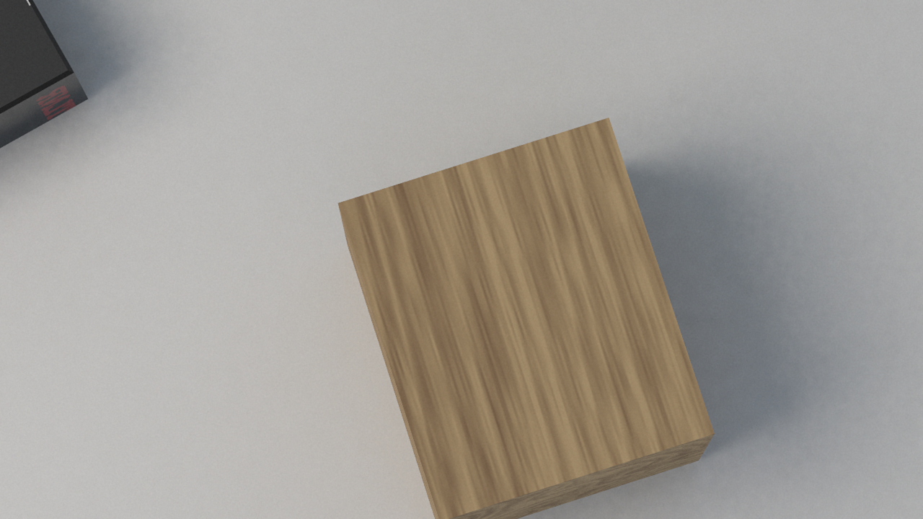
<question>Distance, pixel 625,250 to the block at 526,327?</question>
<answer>0.022 metres</answer>
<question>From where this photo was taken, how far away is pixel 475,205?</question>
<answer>0.621 metres</answer>
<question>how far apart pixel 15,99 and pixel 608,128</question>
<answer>0.111 metres</answer>
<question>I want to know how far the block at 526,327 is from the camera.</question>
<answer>0.617 metres</answer>
